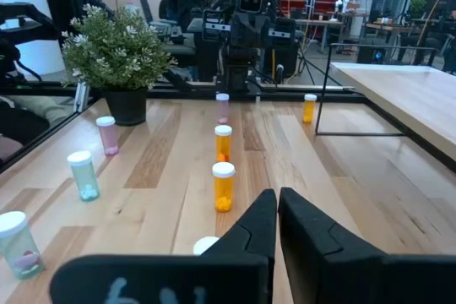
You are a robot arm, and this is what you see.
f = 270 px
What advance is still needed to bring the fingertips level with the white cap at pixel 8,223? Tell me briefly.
10.0 centimetres along the approach axis.

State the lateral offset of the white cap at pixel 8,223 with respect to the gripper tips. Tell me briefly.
About 22.0 centimetres left, I think.

